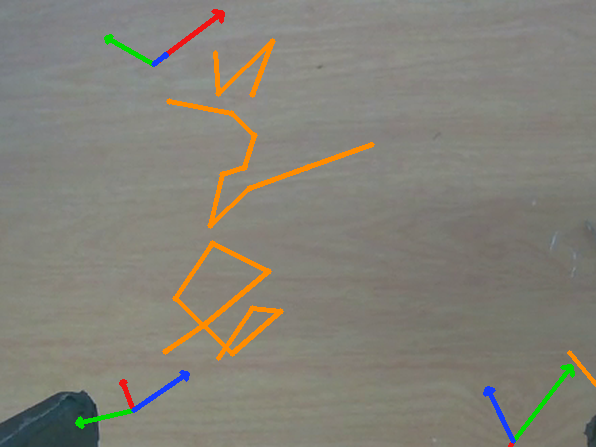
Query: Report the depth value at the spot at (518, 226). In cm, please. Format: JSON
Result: {"answer_cm": 34.6}
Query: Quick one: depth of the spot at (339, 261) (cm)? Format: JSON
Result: {"answer_cm": 36.8}
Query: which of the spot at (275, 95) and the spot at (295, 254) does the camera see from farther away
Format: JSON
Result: {"answer": "spot at (275, 95)"}
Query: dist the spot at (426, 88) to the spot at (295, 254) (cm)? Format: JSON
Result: {"answer_cm": 17.3}
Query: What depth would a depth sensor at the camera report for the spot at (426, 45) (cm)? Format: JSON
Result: {"answer_cm": 44.6}
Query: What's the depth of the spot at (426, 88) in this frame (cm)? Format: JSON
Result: {"answer_cm": 42.3}
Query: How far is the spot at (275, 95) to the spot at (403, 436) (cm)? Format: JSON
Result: {"answer_cm": 29.4}
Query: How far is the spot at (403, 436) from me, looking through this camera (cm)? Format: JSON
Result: {"answer_cm": 30.2}
